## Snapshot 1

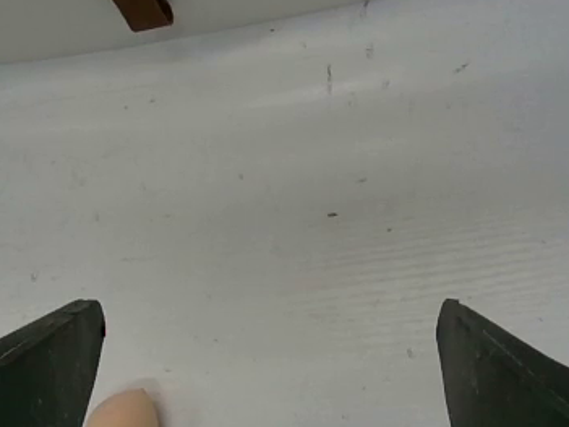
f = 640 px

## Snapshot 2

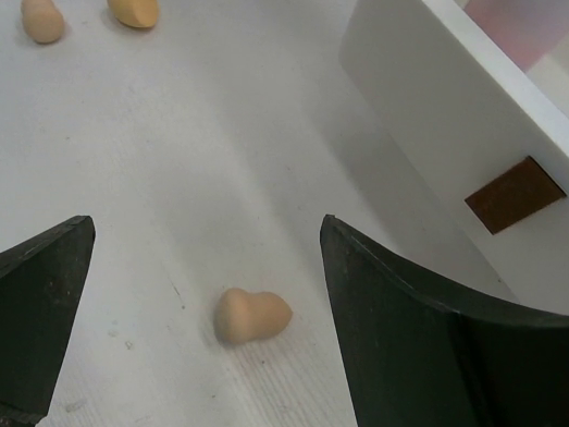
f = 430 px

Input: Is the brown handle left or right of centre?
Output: right
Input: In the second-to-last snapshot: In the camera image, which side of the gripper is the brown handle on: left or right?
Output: left
